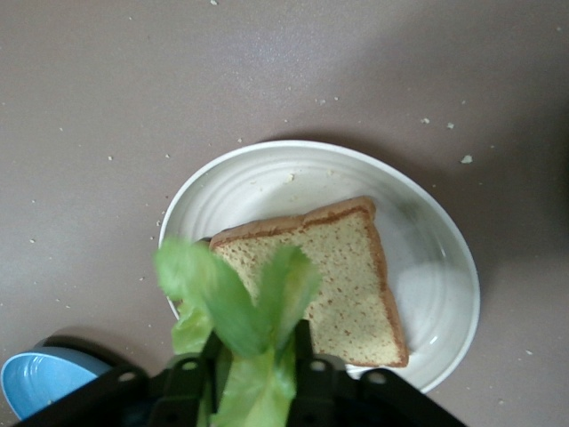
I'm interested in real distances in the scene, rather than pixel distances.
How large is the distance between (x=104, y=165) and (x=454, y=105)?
9.03 inches

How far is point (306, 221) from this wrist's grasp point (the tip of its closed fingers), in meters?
0.070

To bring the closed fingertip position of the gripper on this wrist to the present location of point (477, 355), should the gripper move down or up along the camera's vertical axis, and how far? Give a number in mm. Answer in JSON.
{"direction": "down", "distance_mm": 33}

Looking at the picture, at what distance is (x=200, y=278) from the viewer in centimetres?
15.0

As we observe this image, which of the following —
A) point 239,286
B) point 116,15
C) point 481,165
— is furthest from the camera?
point 116,15

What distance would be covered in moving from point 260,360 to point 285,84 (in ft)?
0.460

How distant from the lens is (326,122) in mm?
191

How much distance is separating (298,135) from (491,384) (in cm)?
21.2

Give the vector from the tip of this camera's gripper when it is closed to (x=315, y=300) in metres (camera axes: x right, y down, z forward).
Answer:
(0.029, -0.006, 0.053)

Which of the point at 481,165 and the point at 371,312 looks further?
the point at 371,312

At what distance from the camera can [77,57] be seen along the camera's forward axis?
0.217 metres

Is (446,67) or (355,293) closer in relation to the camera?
(446,67)

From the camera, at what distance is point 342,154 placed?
0.172m

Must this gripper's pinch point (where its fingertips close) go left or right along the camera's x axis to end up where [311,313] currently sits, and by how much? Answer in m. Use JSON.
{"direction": "right", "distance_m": 0.027}

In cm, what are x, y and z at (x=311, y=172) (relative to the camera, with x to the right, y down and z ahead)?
(1.4, -2.5, 19.8)

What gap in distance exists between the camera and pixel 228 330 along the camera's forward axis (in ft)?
0.466

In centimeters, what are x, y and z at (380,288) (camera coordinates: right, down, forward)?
(5.5, 4.3, 20.1)

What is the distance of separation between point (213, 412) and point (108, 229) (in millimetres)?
198

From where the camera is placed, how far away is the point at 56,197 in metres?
0.274

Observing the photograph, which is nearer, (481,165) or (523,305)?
(481,165)

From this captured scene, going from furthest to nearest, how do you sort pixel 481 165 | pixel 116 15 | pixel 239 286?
pixel 116 15 → pixel 481 165 → pixel 239 286

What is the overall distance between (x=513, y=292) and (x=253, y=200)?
0.165 m

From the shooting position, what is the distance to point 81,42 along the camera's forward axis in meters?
0.212

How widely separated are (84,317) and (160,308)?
0.321 ft

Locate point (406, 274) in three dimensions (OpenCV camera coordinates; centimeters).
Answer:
(7.3, 3.6, 20.9)

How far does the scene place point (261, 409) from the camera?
0.455 feet

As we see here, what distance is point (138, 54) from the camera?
0.205 meters
